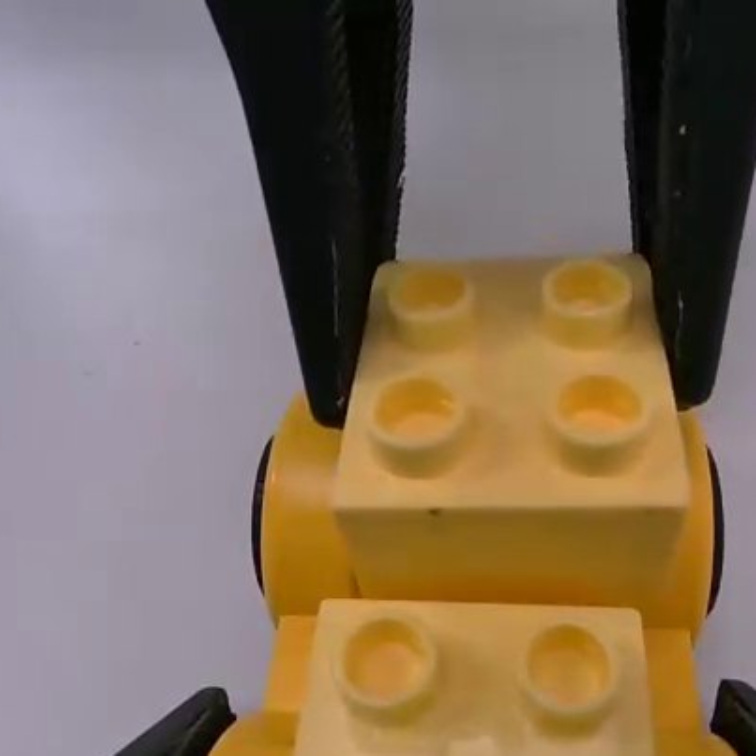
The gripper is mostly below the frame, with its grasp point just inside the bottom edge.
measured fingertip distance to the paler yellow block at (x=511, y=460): 1.7 in
